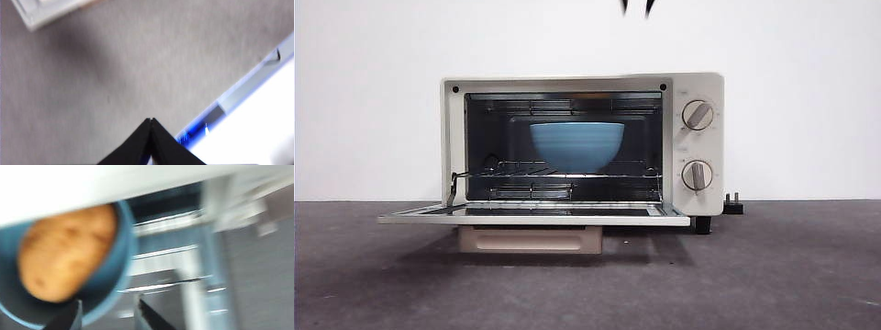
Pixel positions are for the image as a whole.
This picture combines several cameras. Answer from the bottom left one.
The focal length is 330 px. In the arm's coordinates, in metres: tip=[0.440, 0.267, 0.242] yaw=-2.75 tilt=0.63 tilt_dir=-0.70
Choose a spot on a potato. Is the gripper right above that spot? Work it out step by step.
Potato: at (65, 252)
Going straight down, the gripper lands at: (177, 307)
Gap right in the picture ≈ -0.062 m
Gap up in the picture ≈ 0.039 m
Picture right, in the arm's axes = (cos(yaw), sin(yaw)) = (cos(-2.75), sin(-2.75)) = (-0.924, -0.382)
Picture up, in the arm's axes = (-sin(yaw), cos(yaw)) = (0.382, -0.924)
Move = gap right * picture right + gap up * picture up = -0.062 * (-0.924, -0.382) + 0.039 * (0.382, -0.924) = (0.072, -0.012) m
New position = tip + move = (0.440, 0.267) + (0.072, -0.012) = (0.512, 0.255) m
Distance to move = sqrt(0.072^2 + (-0.012)^2) = 0.073 m
Lined up (within 0.02 m)? 0.073 >= 0.02, so no
